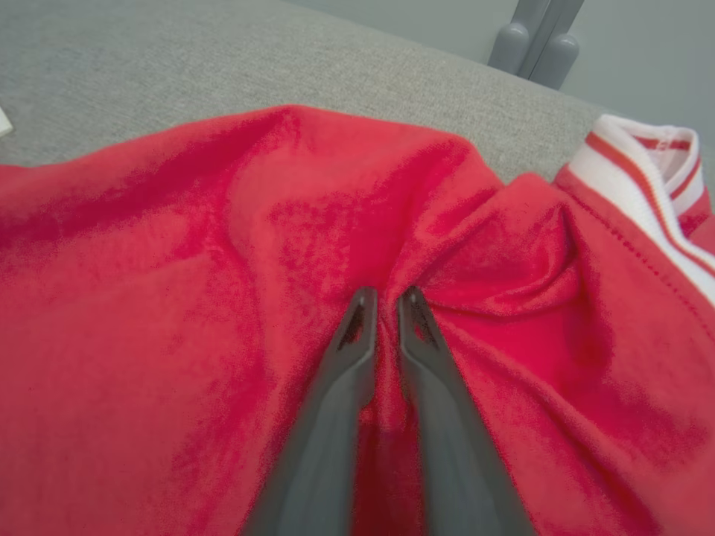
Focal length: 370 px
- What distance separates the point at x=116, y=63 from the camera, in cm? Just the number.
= 17.3
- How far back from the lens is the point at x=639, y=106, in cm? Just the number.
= 41.1
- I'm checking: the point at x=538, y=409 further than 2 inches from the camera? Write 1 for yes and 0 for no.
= 1
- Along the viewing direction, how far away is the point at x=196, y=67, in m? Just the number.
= 0.175
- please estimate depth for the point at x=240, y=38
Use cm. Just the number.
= 19.0
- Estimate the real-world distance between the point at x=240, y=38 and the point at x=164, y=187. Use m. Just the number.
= 0.115
